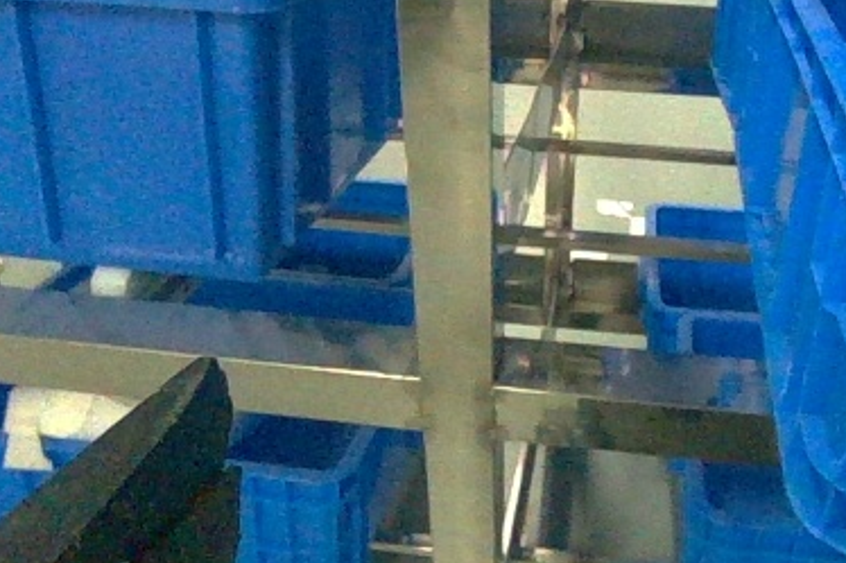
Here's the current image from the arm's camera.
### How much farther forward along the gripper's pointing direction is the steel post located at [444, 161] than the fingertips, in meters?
about 0.264 m

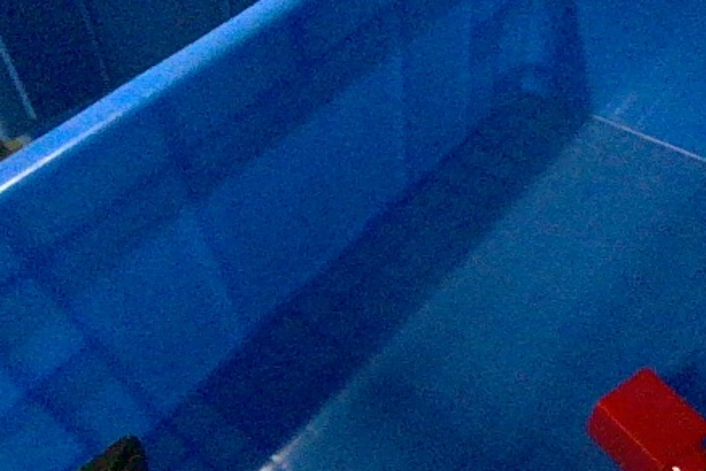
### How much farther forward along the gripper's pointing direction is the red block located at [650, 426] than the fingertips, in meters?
about 0.133 m

